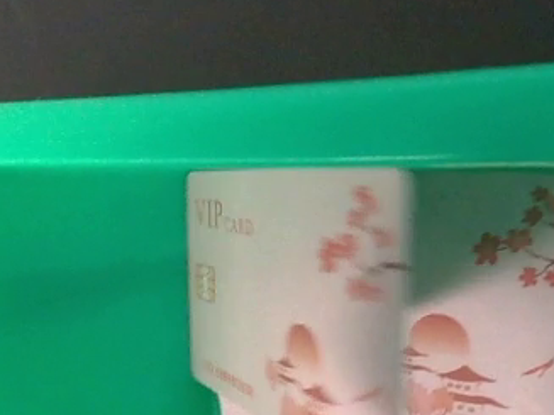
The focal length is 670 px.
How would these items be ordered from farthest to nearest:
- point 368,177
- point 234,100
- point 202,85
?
point 202,85, point 368,177, point 234,100

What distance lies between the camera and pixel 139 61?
195mm

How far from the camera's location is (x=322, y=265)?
0.127 meters

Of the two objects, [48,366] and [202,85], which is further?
[202,85]

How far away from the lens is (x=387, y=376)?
12.6 cm

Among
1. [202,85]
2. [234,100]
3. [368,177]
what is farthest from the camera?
[202,85]

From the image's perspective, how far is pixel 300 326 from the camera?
13.3 centimetres

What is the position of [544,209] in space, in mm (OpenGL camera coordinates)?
(49, 0, -120)

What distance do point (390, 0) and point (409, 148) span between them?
0.303ft

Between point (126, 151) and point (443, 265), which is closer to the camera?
point (126, 151)

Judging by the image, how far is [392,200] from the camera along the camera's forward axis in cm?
11.6

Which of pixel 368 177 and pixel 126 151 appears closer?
pixel 126 151

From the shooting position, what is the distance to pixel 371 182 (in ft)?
0.384

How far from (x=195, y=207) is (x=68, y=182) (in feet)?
0.101

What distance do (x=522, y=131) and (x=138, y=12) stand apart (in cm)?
15.1

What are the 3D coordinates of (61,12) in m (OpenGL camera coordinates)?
(-0.066, 0.060, -0.211)

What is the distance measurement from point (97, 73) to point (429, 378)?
13.4 cm

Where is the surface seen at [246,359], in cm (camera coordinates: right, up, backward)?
(-0.7, -3.4, -14.6)

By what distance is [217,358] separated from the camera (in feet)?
0.506

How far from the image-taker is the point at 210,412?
17.8cm

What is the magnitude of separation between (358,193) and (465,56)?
0.049m

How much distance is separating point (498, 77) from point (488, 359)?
0.249 ft

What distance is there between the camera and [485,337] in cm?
12.7
